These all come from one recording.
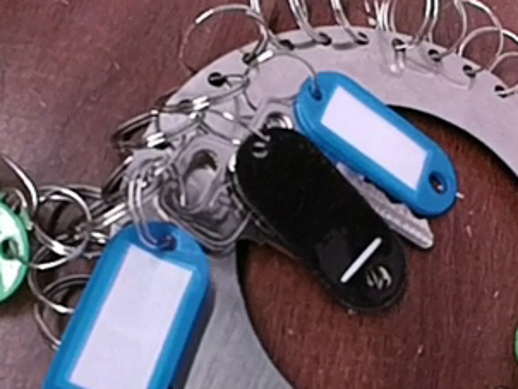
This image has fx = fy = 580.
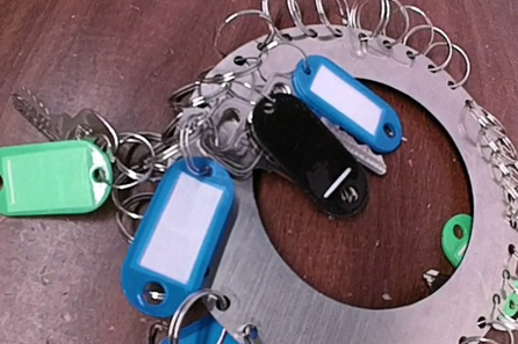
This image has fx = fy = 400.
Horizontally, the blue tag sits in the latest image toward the right.
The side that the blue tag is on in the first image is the right.
